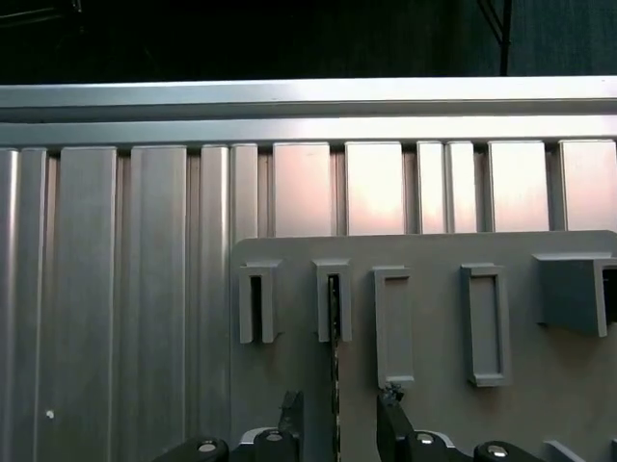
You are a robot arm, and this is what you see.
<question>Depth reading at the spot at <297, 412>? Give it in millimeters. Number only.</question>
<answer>140</answer>
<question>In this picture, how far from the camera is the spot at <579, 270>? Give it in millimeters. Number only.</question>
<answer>170</answer>
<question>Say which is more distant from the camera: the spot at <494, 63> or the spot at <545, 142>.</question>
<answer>spot at <494, 63></answer>
